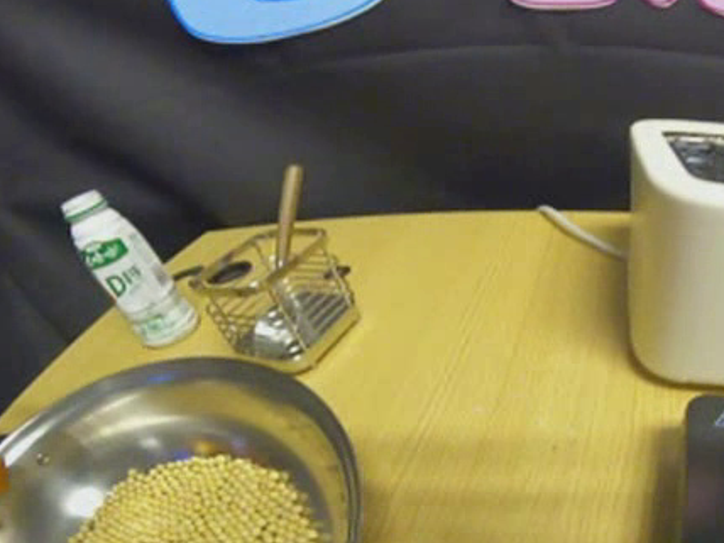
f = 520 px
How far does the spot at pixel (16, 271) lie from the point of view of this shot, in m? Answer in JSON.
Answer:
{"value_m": 0.799}
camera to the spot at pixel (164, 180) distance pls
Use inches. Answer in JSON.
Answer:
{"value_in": 31.2}
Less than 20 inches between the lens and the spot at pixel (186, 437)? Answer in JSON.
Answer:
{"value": true}
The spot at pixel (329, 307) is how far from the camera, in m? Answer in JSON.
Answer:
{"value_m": 0.413}
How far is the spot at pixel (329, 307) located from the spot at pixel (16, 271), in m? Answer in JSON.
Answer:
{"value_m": 0.747}
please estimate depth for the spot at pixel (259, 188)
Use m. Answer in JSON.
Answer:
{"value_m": 0.836}
